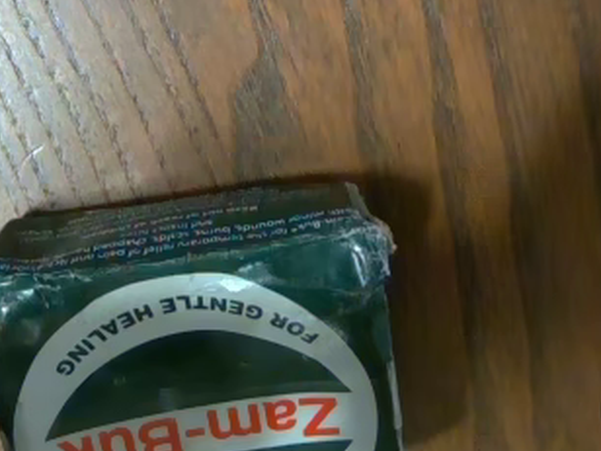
<question>How far from the camera would you say the surface at 557,116 is (centimeters)?</question>
<answer>Depth: 11.7 cm.</answer>
<question>Which is nearer to the camera, would you say: the surface at 141,239 or the surface at 459,362?</question>
<answer>Looks like the surface at 141,239.</answer>
<question>Work out how far the surface at 178,274 is from the camera's viewpoint. I need it in centimeters.</question>
<answer>Depth: 9.2 cm.</answer>
<question>I'd like to know the distance between the surface at 332,0 and the surface at 521,198. I need it in centimeters.</question>
<answer>approx 5.2 cm</answer>
<question>What distance is there between the surface at 459,362 and the surface at 135,412 (centimeters)?</question>
<answer>roughly 6.8 cm</answer>
<question>I'd like the distance from the camera to the surface at 521,198. I need it in centimeters.</question>
<answer>12.3 cm from the camera.</answer>
